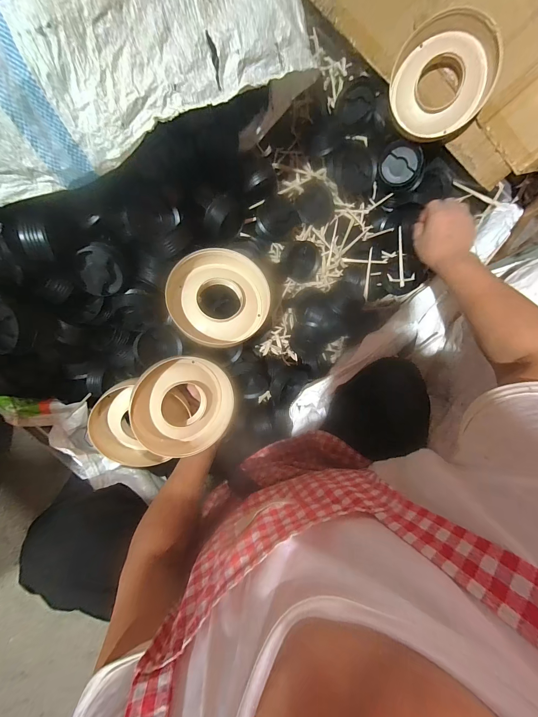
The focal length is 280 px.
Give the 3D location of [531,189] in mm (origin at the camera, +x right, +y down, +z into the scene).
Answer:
(458, -294, 484)

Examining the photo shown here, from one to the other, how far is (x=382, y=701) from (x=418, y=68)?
2.476 feet

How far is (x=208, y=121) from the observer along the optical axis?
411 millimetres

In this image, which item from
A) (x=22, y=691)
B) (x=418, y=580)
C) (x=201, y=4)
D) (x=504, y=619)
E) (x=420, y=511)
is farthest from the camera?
(x=22, y=691)

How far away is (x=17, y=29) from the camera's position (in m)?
0.230

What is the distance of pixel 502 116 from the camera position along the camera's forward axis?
1.550ft

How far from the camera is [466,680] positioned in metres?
0.124

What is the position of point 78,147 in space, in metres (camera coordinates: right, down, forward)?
(-0.193, -0.214, 0.282)

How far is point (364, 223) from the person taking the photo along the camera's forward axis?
0.571 m

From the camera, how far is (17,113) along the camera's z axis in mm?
257

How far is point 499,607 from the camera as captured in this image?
0.136 metres

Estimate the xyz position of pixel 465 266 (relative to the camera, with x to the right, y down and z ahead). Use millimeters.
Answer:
(264, -123, 373)

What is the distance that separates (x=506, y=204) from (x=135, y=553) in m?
0.814

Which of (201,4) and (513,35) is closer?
(201,4)

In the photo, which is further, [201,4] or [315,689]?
[201,4]

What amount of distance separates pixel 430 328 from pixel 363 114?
0.424 metres

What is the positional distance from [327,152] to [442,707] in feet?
2.214

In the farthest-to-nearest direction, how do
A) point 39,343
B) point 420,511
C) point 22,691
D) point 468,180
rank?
point 22,691
point 468,180
point 39,343
point 420,511

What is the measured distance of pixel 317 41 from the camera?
522 mm

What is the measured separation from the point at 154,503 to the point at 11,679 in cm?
88.9

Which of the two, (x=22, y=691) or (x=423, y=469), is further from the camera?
(x=22, y=691)

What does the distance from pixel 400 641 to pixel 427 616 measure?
1.9 cm

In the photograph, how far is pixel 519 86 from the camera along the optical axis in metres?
0.452
